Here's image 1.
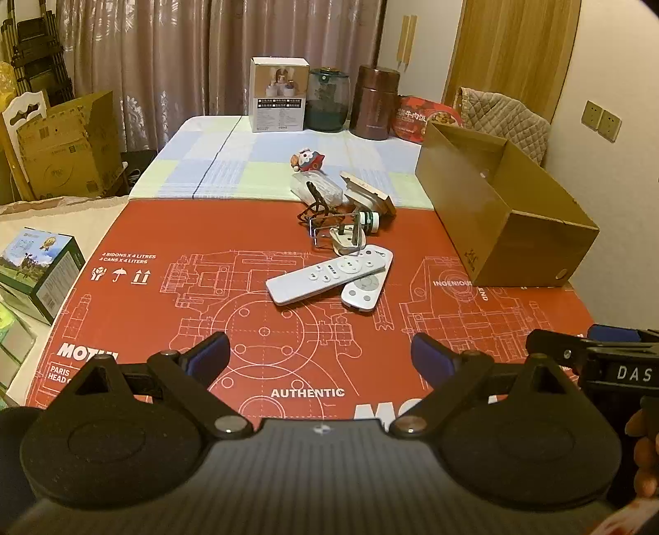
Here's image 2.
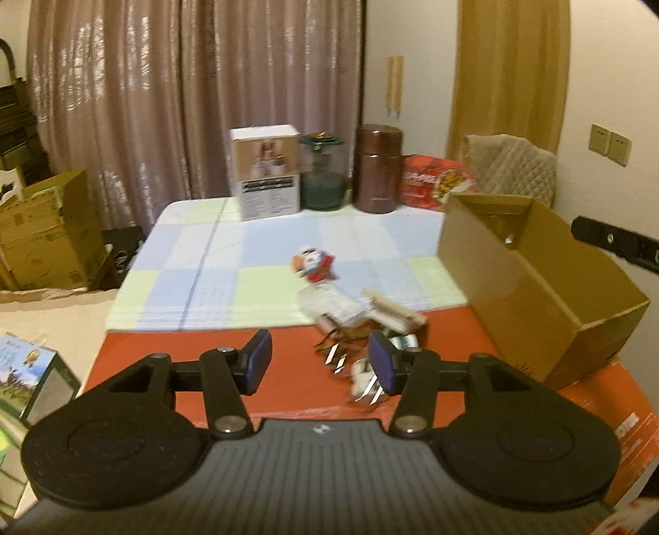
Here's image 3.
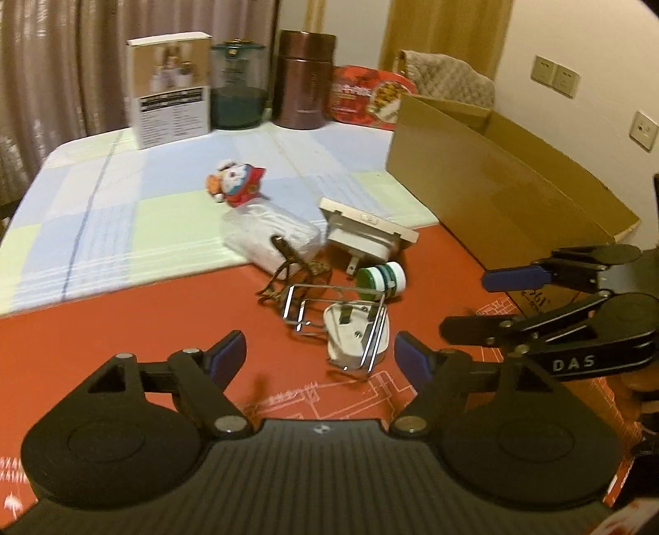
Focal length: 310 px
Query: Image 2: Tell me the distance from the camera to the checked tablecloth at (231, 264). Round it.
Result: ~0.53 meters
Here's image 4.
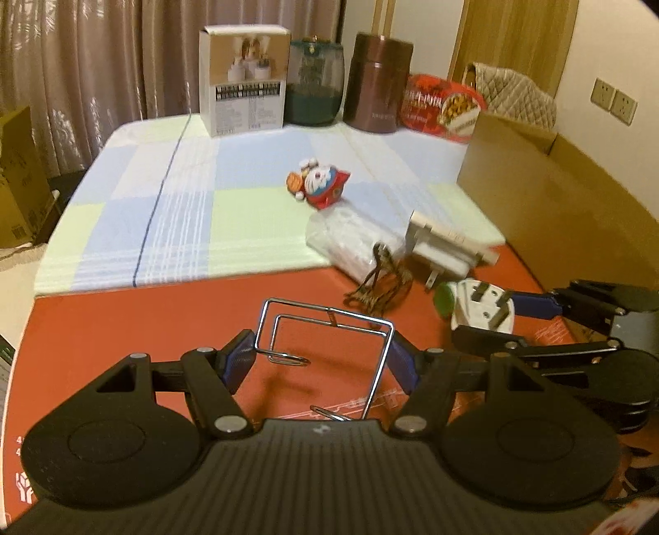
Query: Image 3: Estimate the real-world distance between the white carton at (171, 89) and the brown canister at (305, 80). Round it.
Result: ~0.24 meters
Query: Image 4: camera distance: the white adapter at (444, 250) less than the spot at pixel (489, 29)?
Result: Yep
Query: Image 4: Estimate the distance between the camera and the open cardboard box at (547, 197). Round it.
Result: ~0.28 meters
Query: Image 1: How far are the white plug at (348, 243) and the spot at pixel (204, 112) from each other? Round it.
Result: ~1.50 meters
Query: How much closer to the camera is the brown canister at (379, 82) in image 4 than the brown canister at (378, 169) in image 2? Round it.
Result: 0.17 meters
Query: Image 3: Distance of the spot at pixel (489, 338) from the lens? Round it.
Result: ~0.15 meters
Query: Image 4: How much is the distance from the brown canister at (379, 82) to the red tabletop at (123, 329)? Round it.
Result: ~0.54 meters
